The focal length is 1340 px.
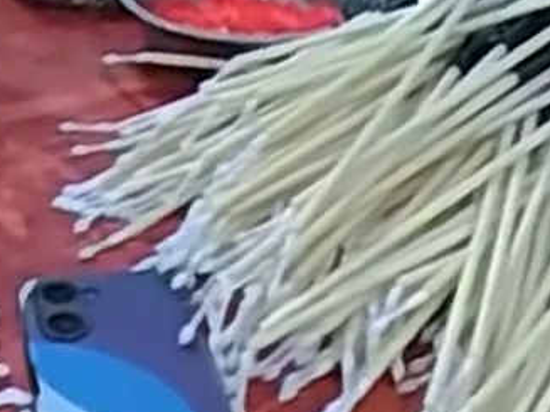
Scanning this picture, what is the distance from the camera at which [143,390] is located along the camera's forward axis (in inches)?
22.63

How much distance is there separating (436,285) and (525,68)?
0.130 m

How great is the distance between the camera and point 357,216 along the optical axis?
2.030ft

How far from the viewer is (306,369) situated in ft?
1.946

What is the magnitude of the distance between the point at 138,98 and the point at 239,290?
28.2 centimetres

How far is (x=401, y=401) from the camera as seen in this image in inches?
23.38

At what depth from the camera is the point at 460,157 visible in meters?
0.646

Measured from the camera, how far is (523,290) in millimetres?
595

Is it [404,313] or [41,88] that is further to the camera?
[41,88]

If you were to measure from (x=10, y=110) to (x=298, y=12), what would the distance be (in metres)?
0.239

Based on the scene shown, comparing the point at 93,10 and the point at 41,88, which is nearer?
the point at 41,88

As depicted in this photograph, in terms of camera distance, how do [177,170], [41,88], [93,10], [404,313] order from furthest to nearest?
[93,10] → [41,88] → [177,170] → [404,313]

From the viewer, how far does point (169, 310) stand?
0.615 metres

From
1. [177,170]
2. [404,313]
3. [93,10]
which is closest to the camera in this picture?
[404,313]

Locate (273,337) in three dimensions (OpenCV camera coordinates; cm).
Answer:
(-0.1, 5.6, 58.6)

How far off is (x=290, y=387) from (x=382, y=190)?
10.3cm

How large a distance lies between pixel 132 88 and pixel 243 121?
18.4 cm

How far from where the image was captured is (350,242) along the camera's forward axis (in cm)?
61.8

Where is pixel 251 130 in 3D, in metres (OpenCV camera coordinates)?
(-0.012, -0.038, 0.663)

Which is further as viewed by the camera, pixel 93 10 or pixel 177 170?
pixel 93 10

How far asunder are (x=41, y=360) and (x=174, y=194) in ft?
0.437

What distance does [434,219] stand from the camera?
0.623 metres

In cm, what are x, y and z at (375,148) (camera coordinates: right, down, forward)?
(4.6, -2.7, 62.5)
